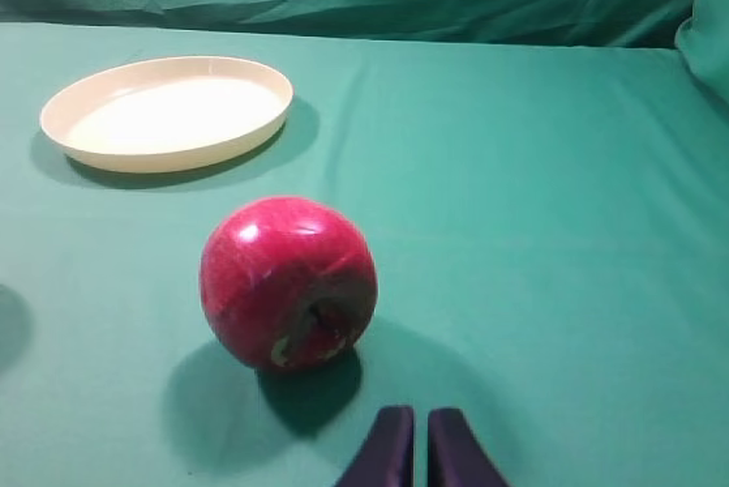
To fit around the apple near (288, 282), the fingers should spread 0.077 m.
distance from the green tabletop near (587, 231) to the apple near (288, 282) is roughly 0.216 m
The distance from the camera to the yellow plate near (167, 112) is 0.534 m.
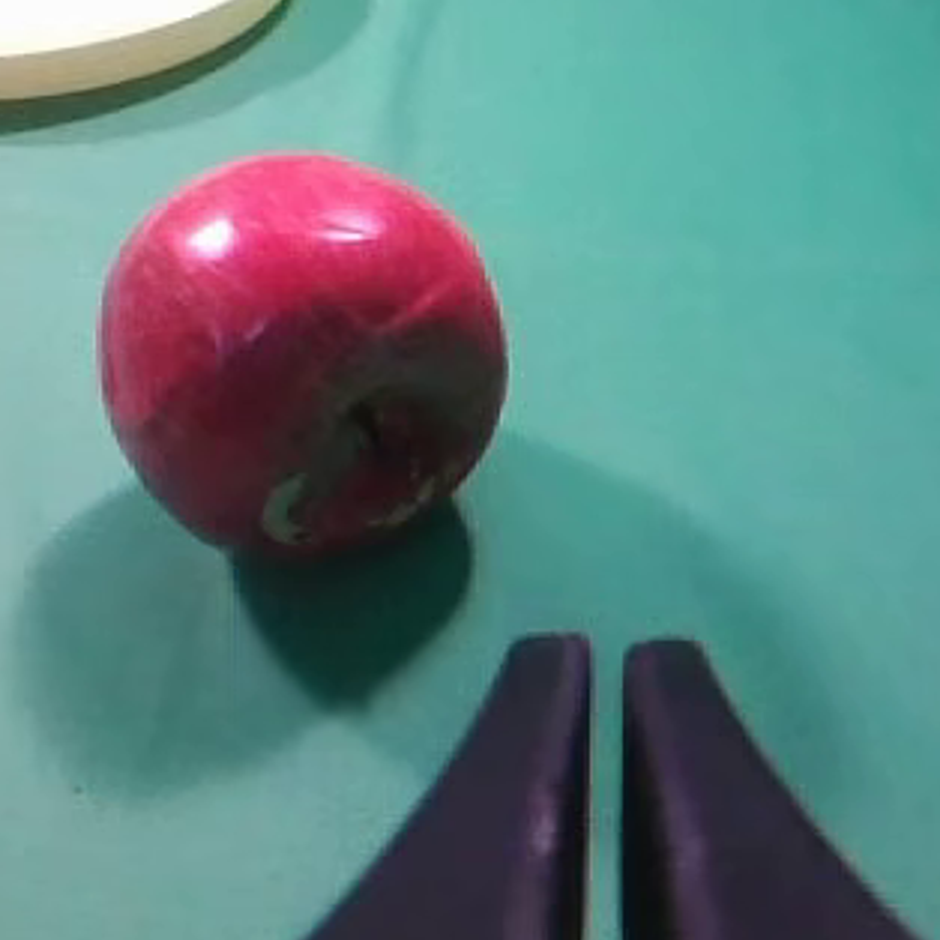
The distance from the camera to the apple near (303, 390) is 0.265 m.
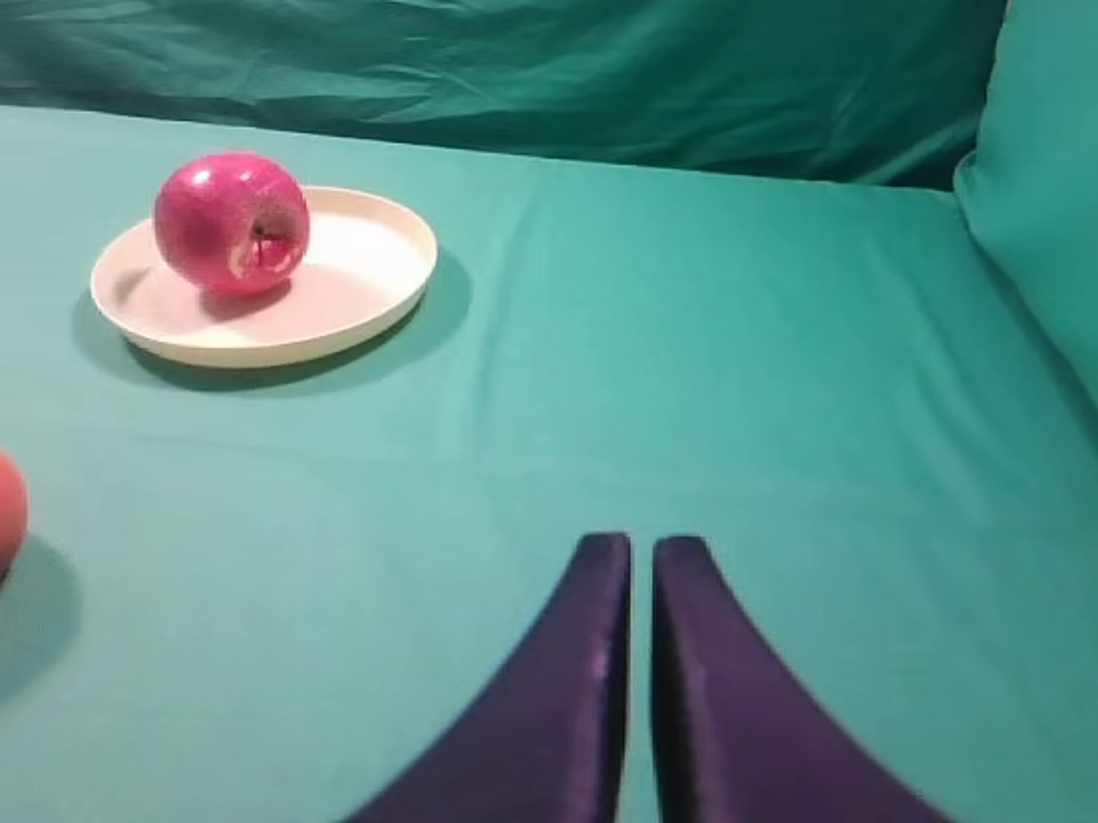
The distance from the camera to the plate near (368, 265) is 0.604 m.
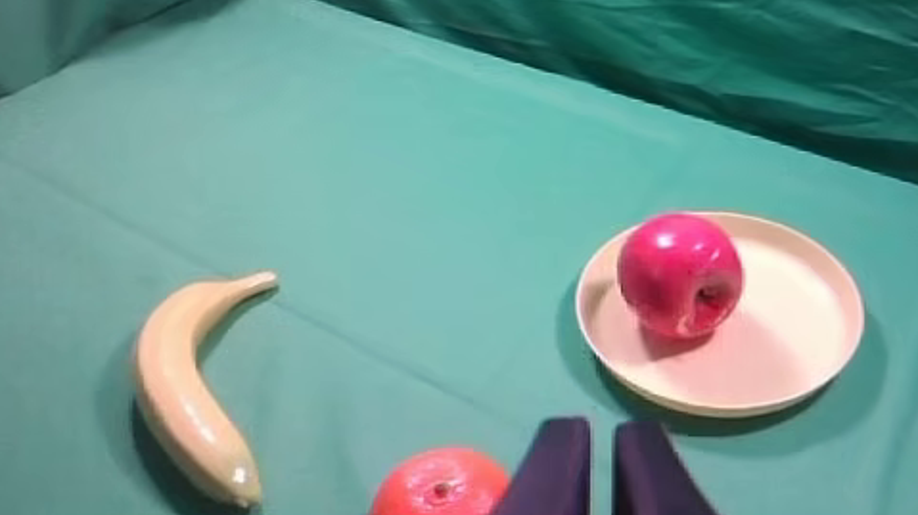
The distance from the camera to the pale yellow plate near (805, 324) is 0.628 m.
